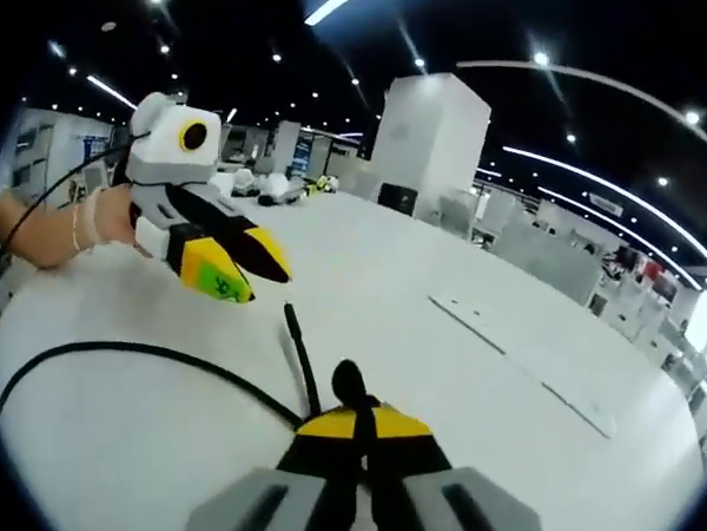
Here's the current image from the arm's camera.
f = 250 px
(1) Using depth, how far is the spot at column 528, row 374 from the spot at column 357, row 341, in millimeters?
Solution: 178 mm
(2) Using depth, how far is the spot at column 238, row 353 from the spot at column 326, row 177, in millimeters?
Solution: 1340 mm
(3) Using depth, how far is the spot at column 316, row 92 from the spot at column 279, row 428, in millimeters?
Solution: 5407 mm
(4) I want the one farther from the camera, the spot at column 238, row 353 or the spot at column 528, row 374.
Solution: the spot at column 528, row 374
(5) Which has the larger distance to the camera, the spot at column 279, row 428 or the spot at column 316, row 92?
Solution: the spot at column 316, row 92
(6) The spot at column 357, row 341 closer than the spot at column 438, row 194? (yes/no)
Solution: yes
